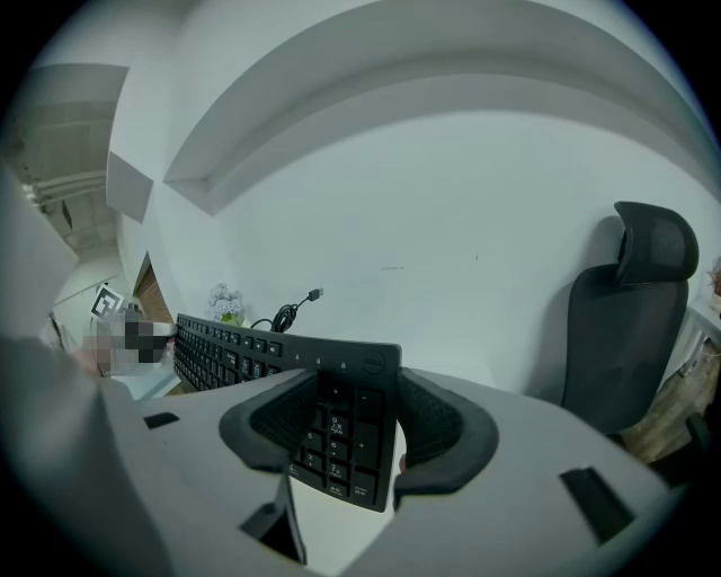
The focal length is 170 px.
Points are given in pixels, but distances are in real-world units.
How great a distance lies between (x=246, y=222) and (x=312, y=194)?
314 mm

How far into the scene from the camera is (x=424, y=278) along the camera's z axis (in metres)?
0.436

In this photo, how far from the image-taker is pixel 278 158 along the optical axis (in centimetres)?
45.9

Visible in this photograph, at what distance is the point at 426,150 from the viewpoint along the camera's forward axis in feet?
1.097

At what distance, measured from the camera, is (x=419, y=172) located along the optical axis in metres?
0.359

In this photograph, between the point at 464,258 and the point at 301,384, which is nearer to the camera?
the point at 301,384

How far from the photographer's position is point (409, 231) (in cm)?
41.3

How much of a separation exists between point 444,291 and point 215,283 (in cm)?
72.0

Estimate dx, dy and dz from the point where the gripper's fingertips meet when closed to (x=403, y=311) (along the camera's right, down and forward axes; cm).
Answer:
(13.0, 2.1, 36.5)

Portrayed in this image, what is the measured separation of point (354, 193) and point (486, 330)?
518 millimetres

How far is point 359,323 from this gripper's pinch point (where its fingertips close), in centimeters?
41.7

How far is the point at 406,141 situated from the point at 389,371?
0.487 m

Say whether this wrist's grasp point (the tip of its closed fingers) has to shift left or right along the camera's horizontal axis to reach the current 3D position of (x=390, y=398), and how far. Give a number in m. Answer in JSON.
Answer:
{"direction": "right", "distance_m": 0.026}

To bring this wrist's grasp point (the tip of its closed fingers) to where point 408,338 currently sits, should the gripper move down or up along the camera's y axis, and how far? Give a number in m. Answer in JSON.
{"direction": "down", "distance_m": 0.095}

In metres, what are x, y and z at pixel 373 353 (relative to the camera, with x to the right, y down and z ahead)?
(0.008, 0.042, 0.102)

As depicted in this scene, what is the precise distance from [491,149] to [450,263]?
306 millimetres

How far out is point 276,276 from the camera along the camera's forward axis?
602mm

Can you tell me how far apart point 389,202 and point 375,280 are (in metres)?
0.214

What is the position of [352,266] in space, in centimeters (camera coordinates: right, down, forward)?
(-2.5, -5.6, 49.4)

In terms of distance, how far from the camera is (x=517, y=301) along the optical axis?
14.14 inches

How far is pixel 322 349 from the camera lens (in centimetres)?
11.0

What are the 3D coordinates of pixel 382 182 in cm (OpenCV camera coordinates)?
(5.6, -26.5, 39.5)

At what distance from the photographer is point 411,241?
41.8 centimetres

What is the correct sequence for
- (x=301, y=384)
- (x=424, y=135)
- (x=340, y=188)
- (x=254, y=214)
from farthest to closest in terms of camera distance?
(x=254, y=214) > (x=340, y=188) > (x=424, y=135) > (x=301, y=384)

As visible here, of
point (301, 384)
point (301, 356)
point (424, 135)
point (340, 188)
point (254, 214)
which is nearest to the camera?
point (301, 384)

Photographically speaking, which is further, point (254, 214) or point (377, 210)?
point (254, 214)

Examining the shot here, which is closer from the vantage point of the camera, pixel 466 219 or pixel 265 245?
pixel 466 219
